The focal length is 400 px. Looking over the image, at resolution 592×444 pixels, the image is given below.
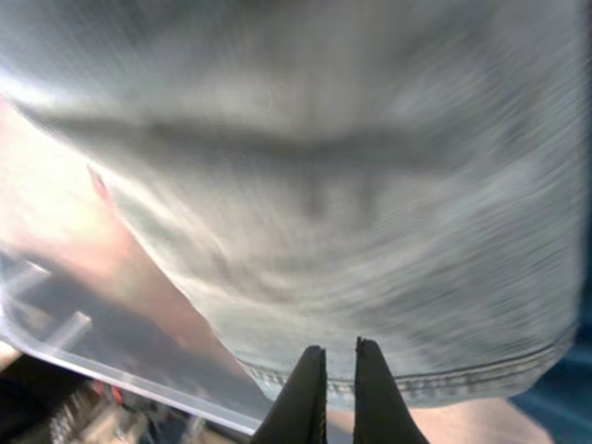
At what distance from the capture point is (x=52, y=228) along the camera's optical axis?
338 millimetres

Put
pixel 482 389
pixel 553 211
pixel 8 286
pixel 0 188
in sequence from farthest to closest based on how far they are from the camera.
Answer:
pixel 8 286, pixel 0 188, pixel 482 389, pixel 553 211

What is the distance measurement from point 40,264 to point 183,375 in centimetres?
15.9

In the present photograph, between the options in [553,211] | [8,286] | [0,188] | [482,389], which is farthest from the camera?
[8,286]

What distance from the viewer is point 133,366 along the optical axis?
0.393 meters

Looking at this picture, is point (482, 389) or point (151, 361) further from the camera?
point (151, 361)

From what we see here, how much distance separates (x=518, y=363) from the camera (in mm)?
148

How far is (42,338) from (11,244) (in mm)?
87

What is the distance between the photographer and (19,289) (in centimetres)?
37.9

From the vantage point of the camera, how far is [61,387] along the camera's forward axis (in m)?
0.348

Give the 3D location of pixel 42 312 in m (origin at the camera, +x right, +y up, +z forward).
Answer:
(-0.235, -0.085, 0.388)

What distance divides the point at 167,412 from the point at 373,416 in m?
0.406

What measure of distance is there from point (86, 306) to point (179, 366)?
100 millimetres

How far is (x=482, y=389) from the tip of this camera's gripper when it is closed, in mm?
95

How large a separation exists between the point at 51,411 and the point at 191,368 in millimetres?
110

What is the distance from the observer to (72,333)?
0.382m

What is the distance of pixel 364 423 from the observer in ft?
0.205

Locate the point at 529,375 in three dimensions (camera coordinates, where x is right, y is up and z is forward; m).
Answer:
(0.090, -0.059, 0.147)

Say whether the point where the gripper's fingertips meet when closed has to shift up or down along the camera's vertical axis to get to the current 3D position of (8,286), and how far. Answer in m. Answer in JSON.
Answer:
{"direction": "down", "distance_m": 0.024}

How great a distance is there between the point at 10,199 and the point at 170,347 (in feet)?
0.593

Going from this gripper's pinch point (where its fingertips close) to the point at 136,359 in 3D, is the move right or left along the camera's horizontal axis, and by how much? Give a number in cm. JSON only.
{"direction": "left", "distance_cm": 15.6}

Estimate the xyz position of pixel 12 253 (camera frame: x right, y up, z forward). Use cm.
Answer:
(-24.6, -2.7, 36.5)

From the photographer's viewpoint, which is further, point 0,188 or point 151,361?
point 151,361

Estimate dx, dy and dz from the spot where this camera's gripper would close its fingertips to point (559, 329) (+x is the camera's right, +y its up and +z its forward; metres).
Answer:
(0.093, -0.007, 0.049)

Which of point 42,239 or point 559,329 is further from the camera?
point 42,239

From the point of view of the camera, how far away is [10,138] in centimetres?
32.1

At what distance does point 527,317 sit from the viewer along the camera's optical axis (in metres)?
0.144
